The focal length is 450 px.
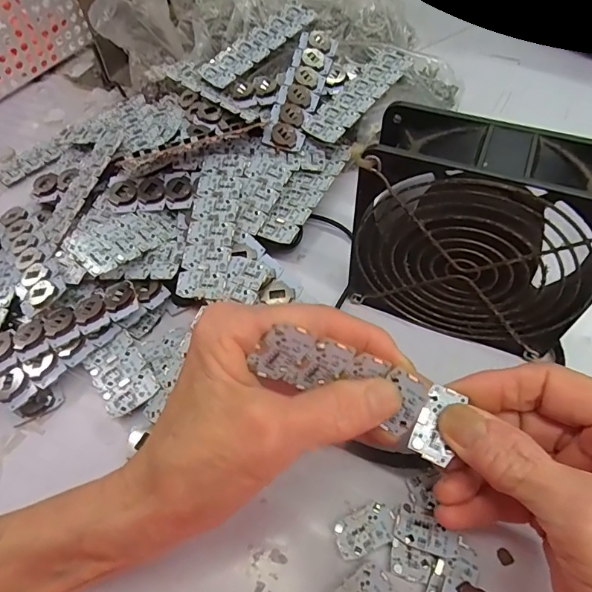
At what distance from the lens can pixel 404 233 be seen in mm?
221

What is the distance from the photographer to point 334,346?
166mm

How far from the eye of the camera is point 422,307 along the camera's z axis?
26.2 cm

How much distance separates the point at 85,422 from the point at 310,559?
0.143m

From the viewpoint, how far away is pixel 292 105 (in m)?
0.328

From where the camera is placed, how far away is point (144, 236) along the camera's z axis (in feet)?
0.937

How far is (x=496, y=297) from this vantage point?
22.9 centimetres

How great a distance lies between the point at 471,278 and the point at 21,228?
0.957 feet

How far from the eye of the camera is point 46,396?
0.826 ft

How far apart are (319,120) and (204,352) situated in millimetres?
224

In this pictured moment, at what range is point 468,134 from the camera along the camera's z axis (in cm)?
20.0

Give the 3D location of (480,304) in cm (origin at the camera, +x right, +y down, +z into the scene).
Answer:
(9.8, 0.5, 23.8)

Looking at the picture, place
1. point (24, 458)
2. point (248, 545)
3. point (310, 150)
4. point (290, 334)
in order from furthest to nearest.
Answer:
point (310, 150) → point (24, 458) → point (248, 545) → point (290, 334)

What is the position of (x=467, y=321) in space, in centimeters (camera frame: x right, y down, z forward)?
(9.8, 1.5, 25.4)

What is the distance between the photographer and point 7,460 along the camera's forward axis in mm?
240

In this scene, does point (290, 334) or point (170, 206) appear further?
point (170, 206)

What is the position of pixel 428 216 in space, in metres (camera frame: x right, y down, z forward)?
(0.061, -0.036, 0.205)

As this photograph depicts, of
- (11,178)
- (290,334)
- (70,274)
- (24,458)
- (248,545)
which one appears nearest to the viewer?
(290,334)

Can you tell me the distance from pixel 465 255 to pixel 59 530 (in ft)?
0.670

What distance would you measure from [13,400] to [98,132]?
221mm

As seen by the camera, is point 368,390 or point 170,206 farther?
point 170,206

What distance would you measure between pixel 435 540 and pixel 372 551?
0.094 ft

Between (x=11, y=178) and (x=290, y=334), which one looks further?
(x=11, y=178)
